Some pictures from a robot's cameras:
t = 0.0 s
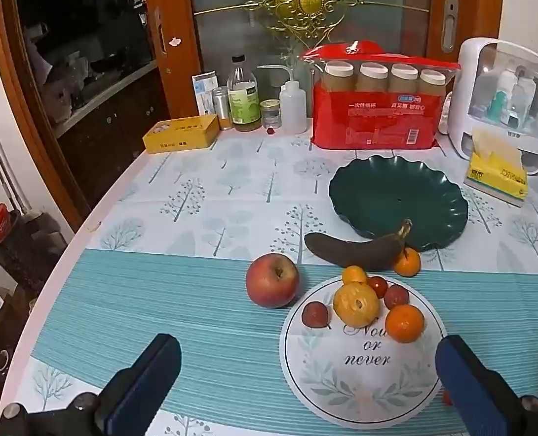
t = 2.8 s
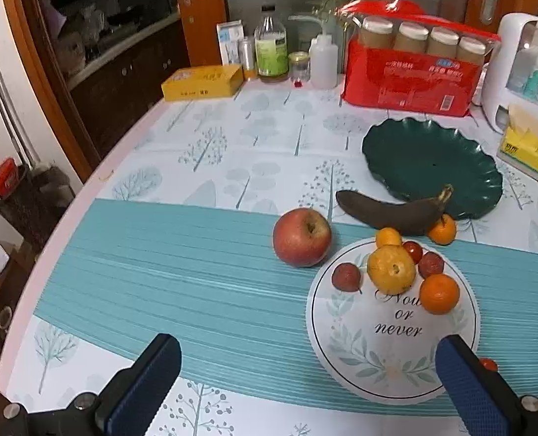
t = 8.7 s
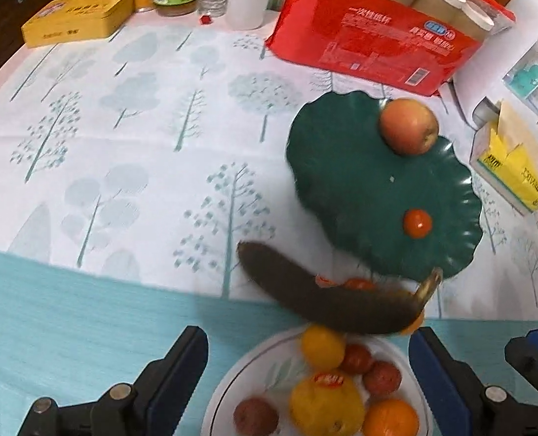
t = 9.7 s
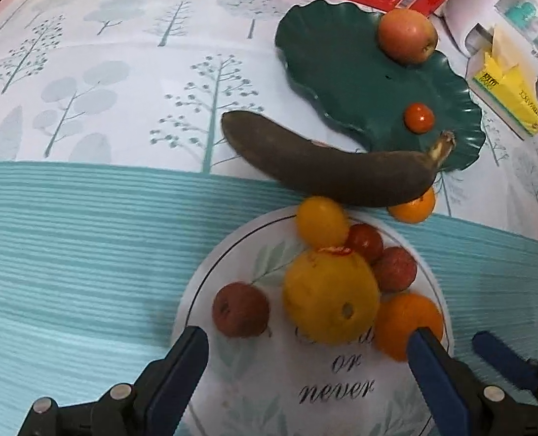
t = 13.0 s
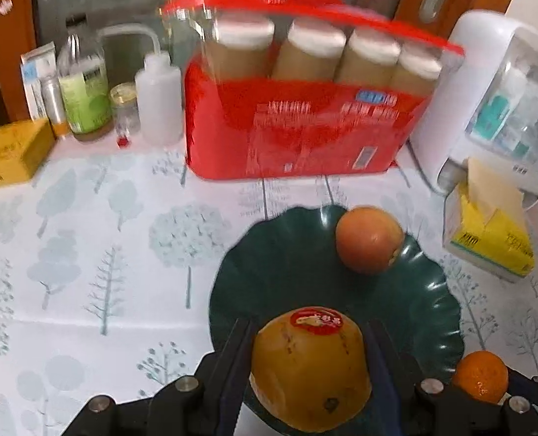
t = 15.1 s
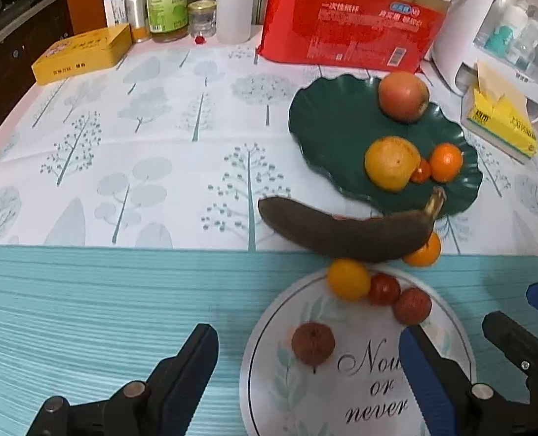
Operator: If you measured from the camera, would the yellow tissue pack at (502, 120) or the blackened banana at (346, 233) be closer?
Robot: The blackened banana
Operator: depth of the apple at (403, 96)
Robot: Approximately 33.2 centimeters
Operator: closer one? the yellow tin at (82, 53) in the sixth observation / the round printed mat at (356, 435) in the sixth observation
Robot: The round printed mat
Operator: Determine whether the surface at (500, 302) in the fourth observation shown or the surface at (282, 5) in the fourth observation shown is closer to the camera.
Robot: The surface at (500, 302) in the fourth observation shown
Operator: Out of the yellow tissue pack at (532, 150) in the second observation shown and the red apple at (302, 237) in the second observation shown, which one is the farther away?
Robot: The yellow tissue pack
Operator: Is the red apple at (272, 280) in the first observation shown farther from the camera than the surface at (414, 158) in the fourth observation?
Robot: Yes
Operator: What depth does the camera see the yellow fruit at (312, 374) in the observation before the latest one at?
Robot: Approximately 9.5 centimeters
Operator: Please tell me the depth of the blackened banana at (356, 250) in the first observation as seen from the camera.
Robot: Approximately 37.6 centimeters
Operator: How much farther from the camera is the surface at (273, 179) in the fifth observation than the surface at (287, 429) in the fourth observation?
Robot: 23.4 centimeters
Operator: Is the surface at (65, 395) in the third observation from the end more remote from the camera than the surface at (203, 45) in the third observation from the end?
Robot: No
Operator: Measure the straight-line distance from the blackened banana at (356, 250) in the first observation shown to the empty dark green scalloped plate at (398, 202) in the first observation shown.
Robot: Approximately 17.9 centimeters
